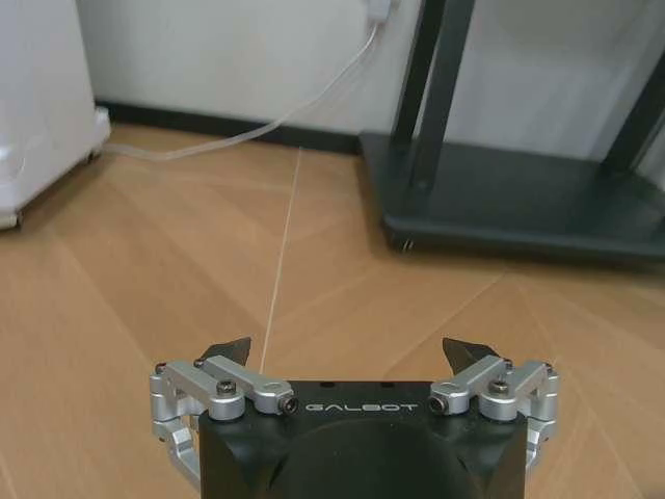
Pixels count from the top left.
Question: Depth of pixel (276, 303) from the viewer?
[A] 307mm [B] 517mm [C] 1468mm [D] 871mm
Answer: [B]

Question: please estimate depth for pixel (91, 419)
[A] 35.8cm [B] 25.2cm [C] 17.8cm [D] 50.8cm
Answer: [A]

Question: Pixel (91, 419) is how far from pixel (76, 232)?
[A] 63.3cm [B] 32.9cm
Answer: [B]

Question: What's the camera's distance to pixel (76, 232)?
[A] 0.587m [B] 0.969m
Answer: [A]

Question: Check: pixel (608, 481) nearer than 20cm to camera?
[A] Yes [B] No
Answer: [B]

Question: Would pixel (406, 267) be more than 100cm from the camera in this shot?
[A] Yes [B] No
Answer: [B]

